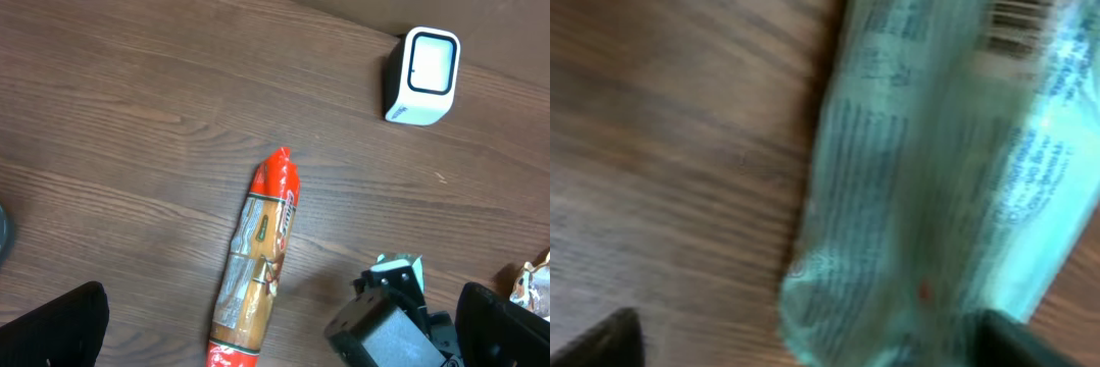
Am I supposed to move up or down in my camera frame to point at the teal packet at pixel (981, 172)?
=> up
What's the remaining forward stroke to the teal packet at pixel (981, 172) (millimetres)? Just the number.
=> 8
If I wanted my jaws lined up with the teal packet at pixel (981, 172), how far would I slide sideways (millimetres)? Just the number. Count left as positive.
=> -31
